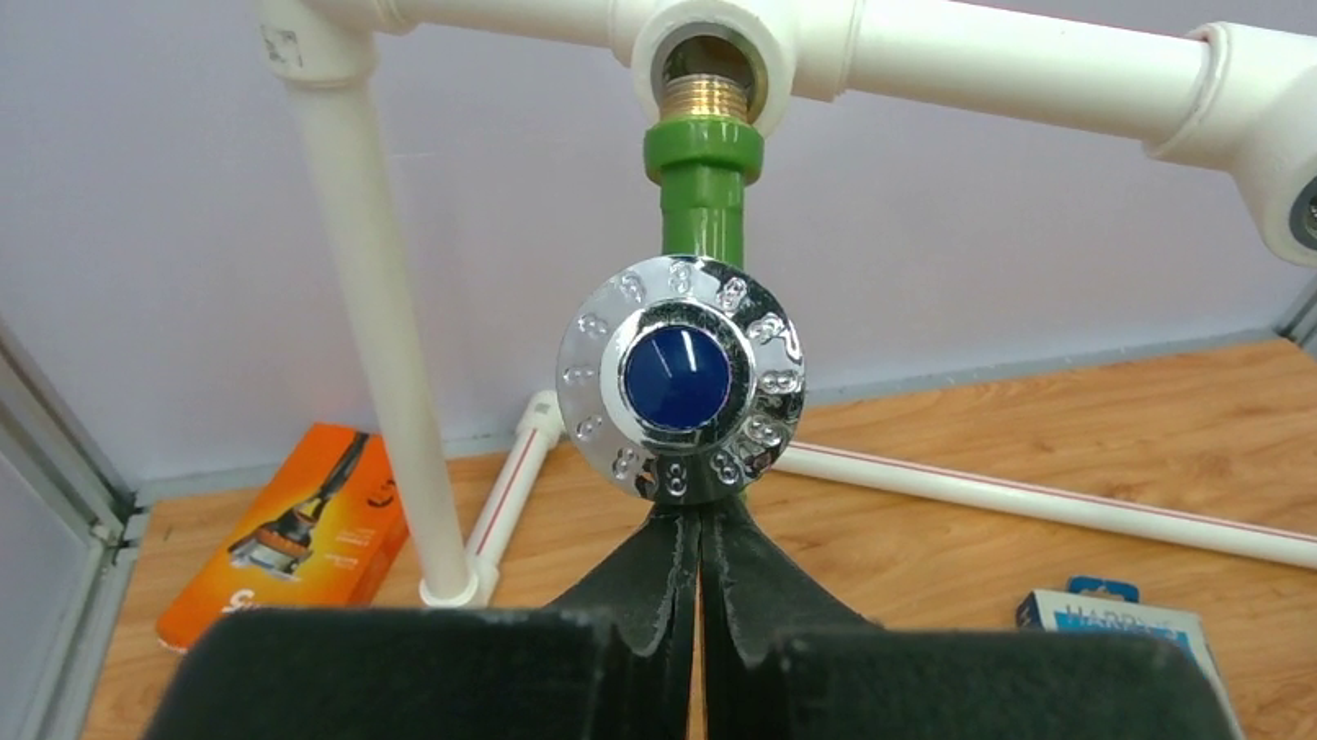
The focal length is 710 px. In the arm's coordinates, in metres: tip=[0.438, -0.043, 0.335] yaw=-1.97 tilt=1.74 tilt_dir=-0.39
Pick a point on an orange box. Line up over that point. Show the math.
Orange box: at (309, 548)
Spot straight below the gripper: (698, 481)
Offset right in the picture ≈ -0.242 m
Offset up in the picture ≈ 0.183 m (measured in the arm's xy plane; from this camera angle, the point appears below the landing spot)
Picture right, in the arm's axes = (cos(yaw), sin(yaw)) = (cos(-1.97), sin(-1.97)) = (-0.389, -0.921)
Picture up, in the arm's axes = (-sin(yaw), cos(yaw)) = (0.921, -0.389)
Move = offset right × picture right + offset up × picture up = -0.242 × (-0.389, -0.921) + 0.183 × (0.921, -0.389) = (0.263, 0.152) m
Target = tip + move = (0.438, -0.043) + (0.263, 0.152) = (0.701, 0.109) m
Distance to move = √(0.263² + 0.152²) = 0.304 m
Lined up already (within 0.02 m)? 0.304 ≥ 0.02, so no
